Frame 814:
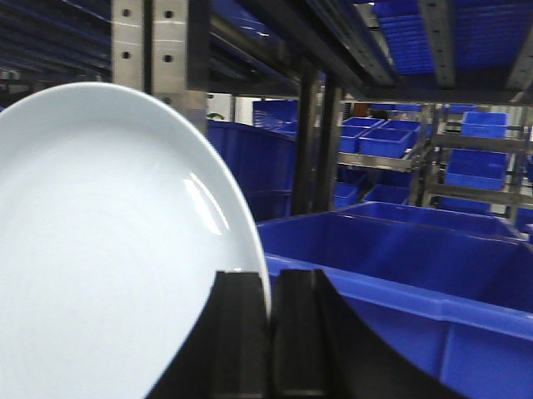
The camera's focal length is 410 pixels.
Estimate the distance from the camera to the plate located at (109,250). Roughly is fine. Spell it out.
sixteen centimetres

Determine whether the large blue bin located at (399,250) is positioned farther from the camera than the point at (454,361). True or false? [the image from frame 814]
true

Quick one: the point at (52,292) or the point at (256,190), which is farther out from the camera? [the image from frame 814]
the point at (256,190)

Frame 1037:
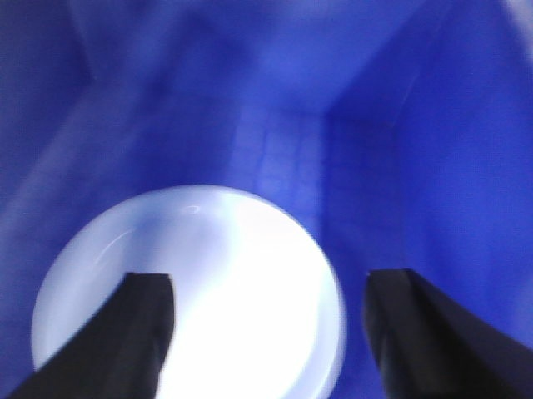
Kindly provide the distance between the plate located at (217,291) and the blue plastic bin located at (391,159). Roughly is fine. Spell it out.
nineteen centimetres

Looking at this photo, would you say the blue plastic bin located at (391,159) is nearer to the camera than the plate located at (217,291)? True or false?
false

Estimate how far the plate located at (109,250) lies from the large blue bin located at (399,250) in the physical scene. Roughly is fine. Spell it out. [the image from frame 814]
seventy-three centimetres

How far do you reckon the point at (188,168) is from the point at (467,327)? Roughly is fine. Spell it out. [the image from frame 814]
twenty-four centimetres

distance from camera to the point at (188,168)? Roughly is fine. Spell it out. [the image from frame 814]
fifteen centimetres

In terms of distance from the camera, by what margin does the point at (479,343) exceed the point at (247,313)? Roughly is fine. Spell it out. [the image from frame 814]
twenty centimetres

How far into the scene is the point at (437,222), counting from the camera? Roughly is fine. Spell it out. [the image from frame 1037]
twenty-eight centimetres

